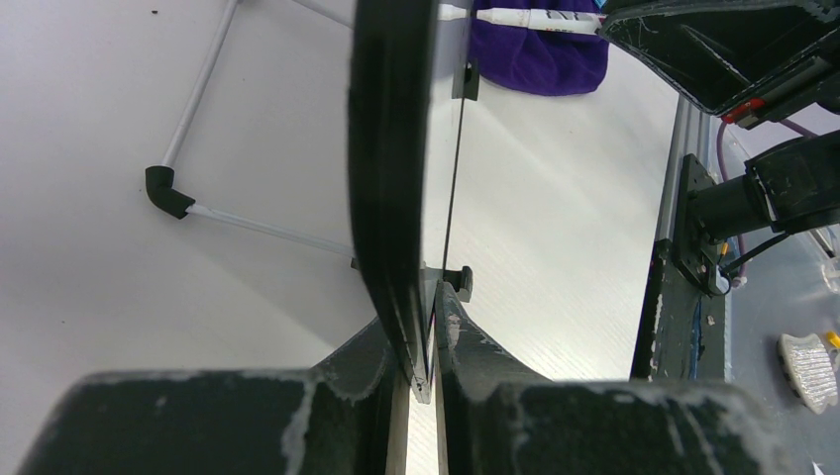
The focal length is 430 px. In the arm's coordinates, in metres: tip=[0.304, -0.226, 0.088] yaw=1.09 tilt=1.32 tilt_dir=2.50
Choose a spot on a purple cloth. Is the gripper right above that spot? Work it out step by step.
Purple cloth: pixel (547, 63)
Going straight down, the gripper lands at: (334, 331)
Offset right in the image ≈ 0.185 m
Offset up in the image ≈ 0.266 m
Image right, in the arm's axes = (cos(yaw), sin(yaw)) = (cos(1.09), sin(1.09)) = (0.462, 0.887)
Image up, in the arm's axes = (-sin(yaw), cos(yaw)) = (-0.887, 0.462)
Move = offset right * image right + offset up * image up = 0.185 * (0.462, 0.887) + 0.266 * (-0.887, 0.462) = (-0.150, 0.287) m
New position = tip + move = (0.304, -0.226) + (-0.150, 0.287) = (0.154, 0.061) m
Distance to move = sqrt((-0.150)^2 + 0.287^2) = 0.324 m
Lined up (within 0.02 m)? 0.324 >= 0.02, so no
